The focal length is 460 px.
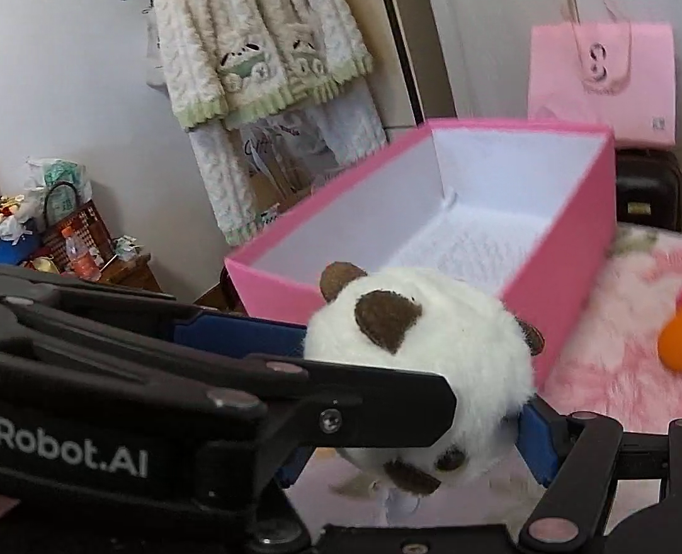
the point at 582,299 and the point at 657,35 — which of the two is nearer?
the point at 582,299

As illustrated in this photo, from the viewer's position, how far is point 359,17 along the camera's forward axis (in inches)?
48.63

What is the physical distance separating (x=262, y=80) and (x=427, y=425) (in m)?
1.13

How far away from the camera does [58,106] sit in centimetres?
127.2

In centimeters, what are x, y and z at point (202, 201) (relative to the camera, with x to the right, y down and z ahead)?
(-54.0, -29.1, 174.7)

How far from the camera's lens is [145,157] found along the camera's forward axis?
5.056 feet

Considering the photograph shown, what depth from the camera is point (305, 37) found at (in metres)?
1.15

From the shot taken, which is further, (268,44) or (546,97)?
(268,44)

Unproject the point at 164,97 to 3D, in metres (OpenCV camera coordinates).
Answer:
(-0.659, -0.646, 1.538)

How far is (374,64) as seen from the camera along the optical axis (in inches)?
51.27

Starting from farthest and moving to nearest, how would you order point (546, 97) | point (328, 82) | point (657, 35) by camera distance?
point (328, 82)
point (546, 97)
point (657, 35)

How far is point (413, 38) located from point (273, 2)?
0.41 meters

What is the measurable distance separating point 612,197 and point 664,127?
1.766 ft

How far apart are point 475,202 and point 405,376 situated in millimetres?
437

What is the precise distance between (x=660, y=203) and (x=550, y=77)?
0.34 m

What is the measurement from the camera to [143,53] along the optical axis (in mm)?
1426

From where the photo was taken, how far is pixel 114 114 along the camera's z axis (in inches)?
55.97

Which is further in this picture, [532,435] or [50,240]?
[50,240]

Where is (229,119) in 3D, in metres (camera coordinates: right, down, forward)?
(-0.289, -0.393, 1.115)

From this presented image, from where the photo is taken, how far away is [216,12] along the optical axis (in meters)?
0.99

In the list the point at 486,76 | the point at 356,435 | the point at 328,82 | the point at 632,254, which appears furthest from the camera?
the point at 328,82

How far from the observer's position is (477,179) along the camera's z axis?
484 mm

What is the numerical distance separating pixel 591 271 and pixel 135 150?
5.133 ft
